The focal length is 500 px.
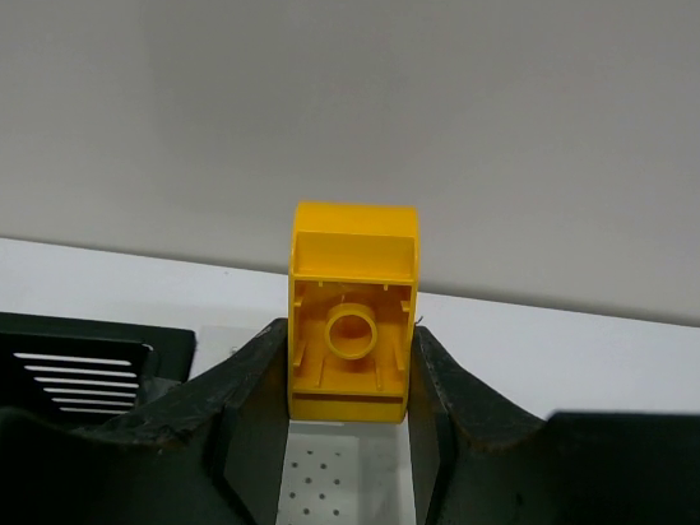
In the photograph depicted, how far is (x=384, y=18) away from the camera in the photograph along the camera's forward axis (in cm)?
25.2

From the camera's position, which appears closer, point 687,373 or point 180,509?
point 180,509

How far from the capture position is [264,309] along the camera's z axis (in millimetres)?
393

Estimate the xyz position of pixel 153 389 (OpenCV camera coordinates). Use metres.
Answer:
(-0.081, 0.053, 0.209)

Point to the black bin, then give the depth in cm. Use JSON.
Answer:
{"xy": [77, 359], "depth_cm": 23.1}

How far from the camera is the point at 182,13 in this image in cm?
25.6

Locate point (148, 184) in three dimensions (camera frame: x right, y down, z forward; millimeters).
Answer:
(-137, -53, 348)

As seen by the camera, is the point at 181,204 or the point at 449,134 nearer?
the point at 449,134

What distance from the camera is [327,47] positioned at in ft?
0.871

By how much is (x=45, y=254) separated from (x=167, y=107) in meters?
0.181

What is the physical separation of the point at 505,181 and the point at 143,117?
230mm

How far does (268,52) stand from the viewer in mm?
269

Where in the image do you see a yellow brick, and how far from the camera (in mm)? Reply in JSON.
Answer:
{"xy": [353, 314], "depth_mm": 126}

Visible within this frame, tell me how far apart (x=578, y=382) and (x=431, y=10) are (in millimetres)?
298

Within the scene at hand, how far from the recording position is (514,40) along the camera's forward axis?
255 millimetres

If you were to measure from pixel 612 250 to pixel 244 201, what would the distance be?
279mm

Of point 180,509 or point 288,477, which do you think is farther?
point 288,477

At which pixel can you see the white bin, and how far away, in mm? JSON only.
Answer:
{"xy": [332, 496], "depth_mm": 291}

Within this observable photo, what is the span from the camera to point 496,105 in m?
0.285

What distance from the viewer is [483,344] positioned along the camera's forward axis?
1.309 ft
